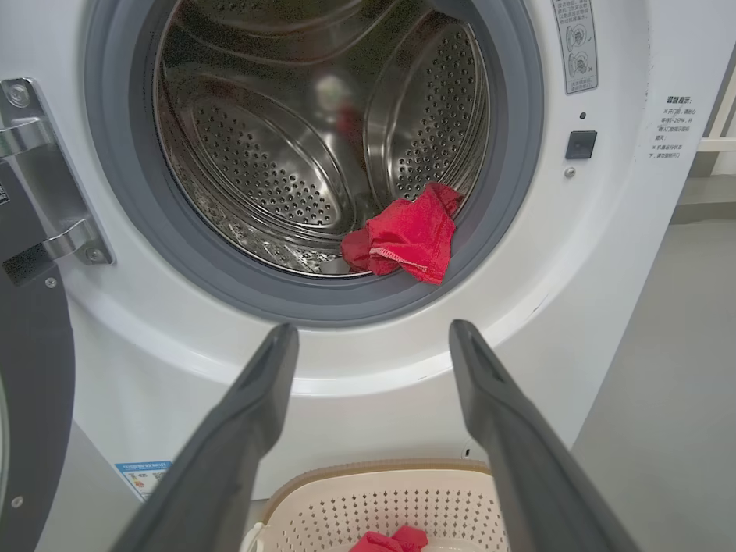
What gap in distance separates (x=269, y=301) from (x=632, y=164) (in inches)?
13.57

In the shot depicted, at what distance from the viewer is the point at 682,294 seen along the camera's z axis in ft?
3.246

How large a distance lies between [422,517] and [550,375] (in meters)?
0.246

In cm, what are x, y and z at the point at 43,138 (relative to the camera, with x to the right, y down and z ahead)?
(-23.0, -9.8, 27.3)

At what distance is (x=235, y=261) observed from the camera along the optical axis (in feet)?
1.254

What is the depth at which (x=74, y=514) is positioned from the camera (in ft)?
1.615

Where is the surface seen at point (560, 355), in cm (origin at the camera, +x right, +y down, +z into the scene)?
(20.2, 8.4, 38.4)

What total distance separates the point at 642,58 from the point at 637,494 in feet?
1.986

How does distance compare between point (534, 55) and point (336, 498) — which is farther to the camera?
point (336, 498)

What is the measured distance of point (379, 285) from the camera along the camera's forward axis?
15.27 inches

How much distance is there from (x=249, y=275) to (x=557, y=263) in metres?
0.301

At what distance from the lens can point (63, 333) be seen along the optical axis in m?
0.285

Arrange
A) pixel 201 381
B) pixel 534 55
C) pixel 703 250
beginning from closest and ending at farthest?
pixel 534 55, pixel 201 381, pixel 703 250

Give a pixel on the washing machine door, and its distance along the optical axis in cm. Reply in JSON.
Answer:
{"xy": [2, 322], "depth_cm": 23.6}

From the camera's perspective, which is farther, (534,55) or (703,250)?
(703,250)

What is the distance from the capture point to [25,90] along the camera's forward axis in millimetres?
263

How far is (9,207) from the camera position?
0.822ft

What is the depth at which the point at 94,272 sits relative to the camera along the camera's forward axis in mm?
339
